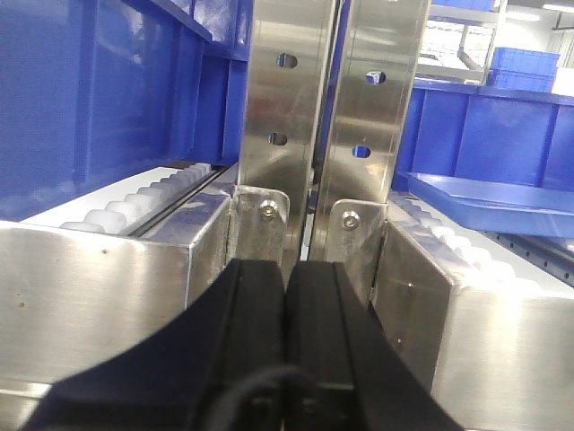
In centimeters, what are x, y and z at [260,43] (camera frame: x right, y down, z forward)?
(-1.0, -9.2, 26.7)

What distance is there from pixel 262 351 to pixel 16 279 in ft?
0.508

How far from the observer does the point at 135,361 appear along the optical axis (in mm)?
67

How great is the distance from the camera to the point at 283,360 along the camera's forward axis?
0.251 feet

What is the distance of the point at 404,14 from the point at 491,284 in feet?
0.541

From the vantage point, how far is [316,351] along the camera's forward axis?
2.98 inches

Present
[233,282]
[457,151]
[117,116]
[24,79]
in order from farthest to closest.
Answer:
[457,151] → [117,116] → [24,79] → [233,282]

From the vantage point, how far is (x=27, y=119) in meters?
0.258

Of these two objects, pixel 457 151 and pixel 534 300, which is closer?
pixel 534 300

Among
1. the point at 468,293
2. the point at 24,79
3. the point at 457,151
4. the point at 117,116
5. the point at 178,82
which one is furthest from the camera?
the point at 457,151

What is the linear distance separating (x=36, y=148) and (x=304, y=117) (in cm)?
16.4

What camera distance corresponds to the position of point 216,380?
0.065 meters

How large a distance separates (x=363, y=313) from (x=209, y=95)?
55.0 centimetres

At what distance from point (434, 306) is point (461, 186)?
36.1 centimetres

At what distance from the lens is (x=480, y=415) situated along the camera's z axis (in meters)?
0.202

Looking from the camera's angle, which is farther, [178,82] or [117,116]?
[178,82]

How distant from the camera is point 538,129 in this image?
684mm

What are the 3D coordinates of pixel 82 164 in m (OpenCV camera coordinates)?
(-0.138, -0.022, 0.315)

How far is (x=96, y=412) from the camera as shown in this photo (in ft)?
0.174

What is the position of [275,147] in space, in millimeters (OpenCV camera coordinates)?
(0, -31, 289)

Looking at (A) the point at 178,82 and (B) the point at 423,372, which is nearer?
(B) the point at 423,372

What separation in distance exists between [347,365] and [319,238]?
23.1 cm

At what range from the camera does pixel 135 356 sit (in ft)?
0.226
